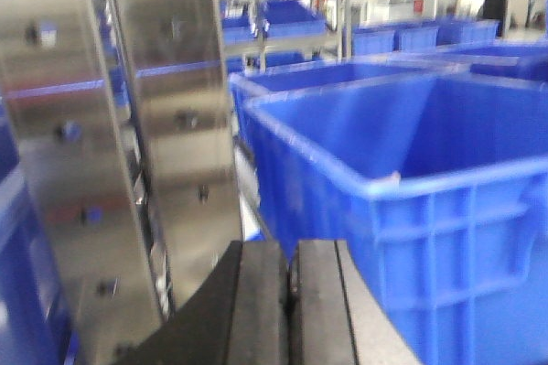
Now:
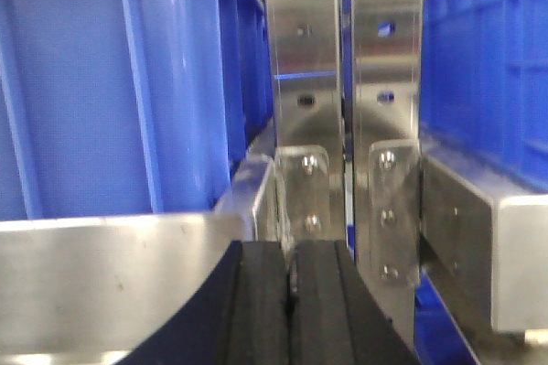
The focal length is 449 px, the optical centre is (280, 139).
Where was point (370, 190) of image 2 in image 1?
out of view
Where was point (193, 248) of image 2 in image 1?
out of view
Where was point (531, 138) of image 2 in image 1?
hidden
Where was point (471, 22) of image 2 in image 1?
[307, 188]
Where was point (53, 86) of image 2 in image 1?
out of view
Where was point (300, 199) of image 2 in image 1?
out of view
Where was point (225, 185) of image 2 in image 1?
out of view
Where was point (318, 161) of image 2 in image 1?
out of view
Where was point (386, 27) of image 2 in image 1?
hidden
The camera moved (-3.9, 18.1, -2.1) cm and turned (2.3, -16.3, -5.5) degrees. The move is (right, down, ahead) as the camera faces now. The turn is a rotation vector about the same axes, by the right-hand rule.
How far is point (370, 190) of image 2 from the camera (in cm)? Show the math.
In image 1: out of view, so can't triangulate
Depth ≈ 36.1 cm
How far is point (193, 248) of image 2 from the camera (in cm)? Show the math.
In image 1: out of view, so can't triangulate
Depth ≈ 22.5 cm
